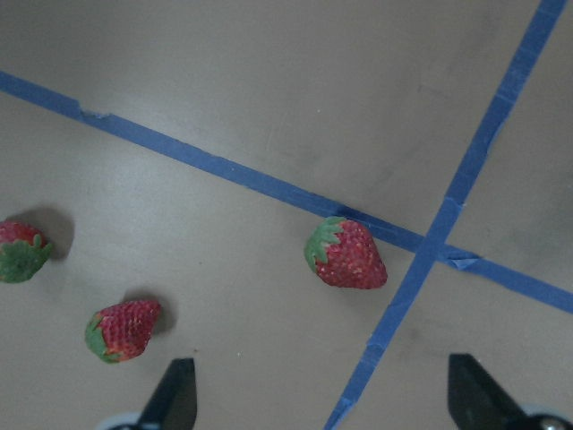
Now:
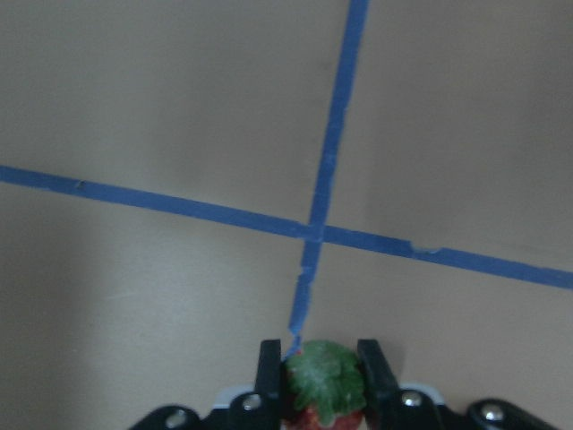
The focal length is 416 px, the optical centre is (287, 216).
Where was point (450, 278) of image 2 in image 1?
[120, 150]
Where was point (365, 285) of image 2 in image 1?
[34, 143]
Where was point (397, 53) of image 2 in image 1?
out of view
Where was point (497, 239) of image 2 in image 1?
[169, 114]
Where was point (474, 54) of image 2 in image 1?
out of view
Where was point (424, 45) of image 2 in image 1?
out of view
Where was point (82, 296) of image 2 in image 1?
out of view
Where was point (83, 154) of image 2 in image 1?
out of view
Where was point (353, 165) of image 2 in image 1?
out of view
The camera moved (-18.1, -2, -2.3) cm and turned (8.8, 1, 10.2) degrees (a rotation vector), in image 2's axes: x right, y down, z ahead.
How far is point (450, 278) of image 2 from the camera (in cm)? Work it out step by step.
In image 1: (120, 150)
Lens distortion: small
Without the rotation = (120, 150) rotated by (-8.8, -1, -10.2) degrees = (109, 245)
Shift in x = 109 - 450 = -341 px
Pixels from centre = 109 - 287 = -178 px
Depth = (focal length * move right - pixels from centre * move ahead) / shift = (416 * (-18.1) - (-178) * (-2.3)) / (-341) = (-7529.6 - 409.4) / (-341) = -7939 / (-341) = 23.3 cm
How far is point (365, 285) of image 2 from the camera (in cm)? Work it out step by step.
In image 1: (34, 143)
Lens distortion: small
Without the rotation = (34, 143) rotated by (-8.8, -1, -10.2) degrees = (22, 253)
Shift in x = 22 - 365 = -343 px
Pixels from centre = 22 - 287 = -265 px
Depth = (focal length * move right - pixels from centre * move ahead) / shift = (416 * (-18.1) - (-265) * (-2.3)) / (-343) = (-7529.6 - 609.5) / (-343) = -8139.1 / (-343) = 23.7 cm
